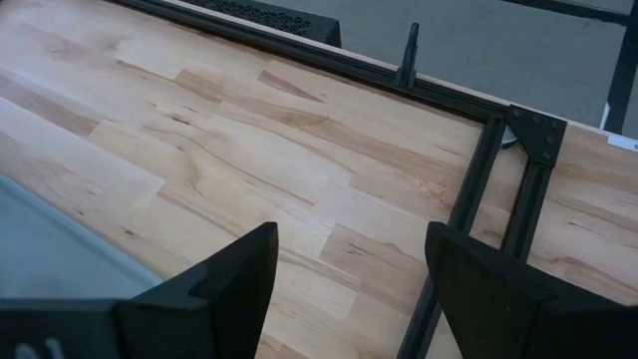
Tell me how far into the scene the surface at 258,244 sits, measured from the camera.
8.6 centimeters
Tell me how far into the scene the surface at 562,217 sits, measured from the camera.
32.9 centimeters
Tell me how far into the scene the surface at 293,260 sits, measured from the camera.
34.4 centimeters
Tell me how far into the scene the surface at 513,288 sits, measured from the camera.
6.2 centimeters
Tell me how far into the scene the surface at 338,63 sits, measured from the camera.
43.1 centimeters
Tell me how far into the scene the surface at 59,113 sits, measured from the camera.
46.4 centimeters
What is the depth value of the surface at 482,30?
152.1 centimeters
